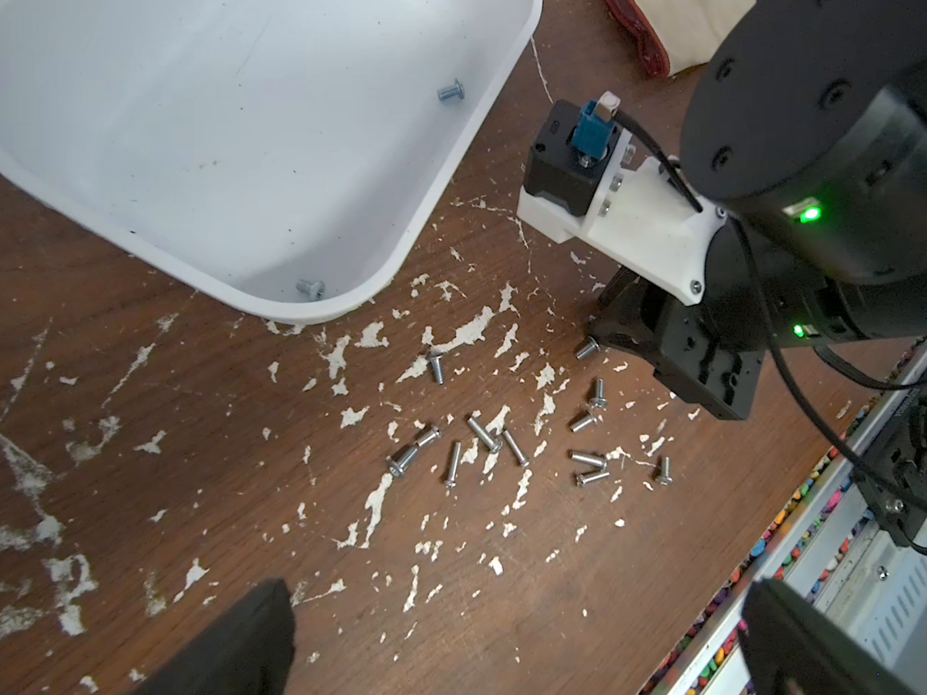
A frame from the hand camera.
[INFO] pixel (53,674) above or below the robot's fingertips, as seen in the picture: Below.
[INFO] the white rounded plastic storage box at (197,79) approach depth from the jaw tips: 206 millimetres.
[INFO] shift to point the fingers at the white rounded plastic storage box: Left by 161 millimetres, up by 90 millimetres.
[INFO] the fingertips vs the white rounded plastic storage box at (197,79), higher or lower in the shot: Lower.
